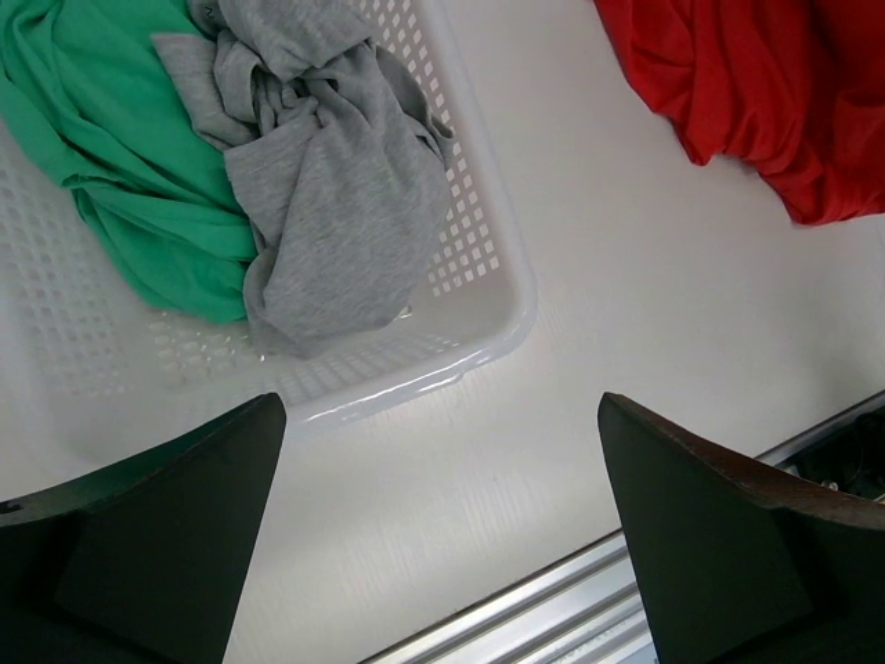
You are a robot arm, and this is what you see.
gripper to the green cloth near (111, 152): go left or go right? left
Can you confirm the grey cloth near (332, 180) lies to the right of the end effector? no
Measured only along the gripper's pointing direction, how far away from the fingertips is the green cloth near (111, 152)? 17.0 centimetres
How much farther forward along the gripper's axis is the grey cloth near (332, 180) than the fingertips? 16.0 centimetres
